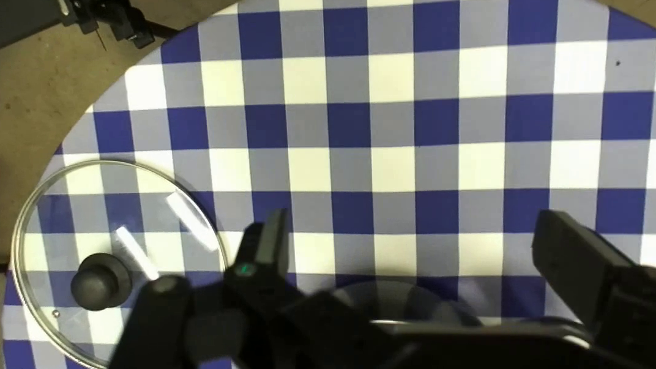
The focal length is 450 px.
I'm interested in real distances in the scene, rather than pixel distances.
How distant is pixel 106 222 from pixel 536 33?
462 mm

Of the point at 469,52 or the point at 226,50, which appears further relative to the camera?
the point at 226,50

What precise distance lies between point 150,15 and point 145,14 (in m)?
0.012

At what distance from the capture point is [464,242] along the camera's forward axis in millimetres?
433

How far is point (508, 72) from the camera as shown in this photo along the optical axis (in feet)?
1.300

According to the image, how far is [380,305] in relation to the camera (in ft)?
1.378

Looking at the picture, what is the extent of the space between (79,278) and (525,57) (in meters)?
0.464

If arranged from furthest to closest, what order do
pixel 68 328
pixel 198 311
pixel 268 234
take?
pixel 68 328 > pixel 268 234 > pixel 198 311

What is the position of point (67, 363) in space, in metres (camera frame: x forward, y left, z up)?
(0.530, 0.306, -0.209)

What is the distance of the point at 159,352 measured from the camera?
0.287ft

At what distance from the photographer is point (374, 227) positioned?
1.452ft

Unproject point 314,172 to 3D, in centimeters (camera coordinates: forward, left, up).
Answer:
(44.0, 1.3, 1.1)

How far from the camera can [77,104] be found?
1256mm

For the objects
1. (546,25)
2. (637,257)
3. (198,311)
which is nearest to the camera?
(198,311)

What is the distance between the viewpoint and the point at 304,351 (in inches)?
3.58

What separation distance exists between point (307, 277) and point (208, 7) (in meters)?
0.889

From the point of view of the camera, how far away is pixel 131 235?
481 mm

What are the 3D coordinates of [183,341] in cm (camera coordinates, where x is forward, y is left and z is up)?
(9.2, 2.9, -3.2)

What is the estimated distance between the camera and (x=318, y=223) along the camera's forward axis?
1.476 feet

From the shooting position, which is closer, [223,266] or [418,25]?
[418,25]

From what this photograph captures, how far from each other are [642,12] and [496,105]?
86.8cm

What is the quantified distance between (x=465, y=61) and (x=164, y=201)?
327 millimetres

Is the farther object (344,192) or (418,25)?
(344,192)
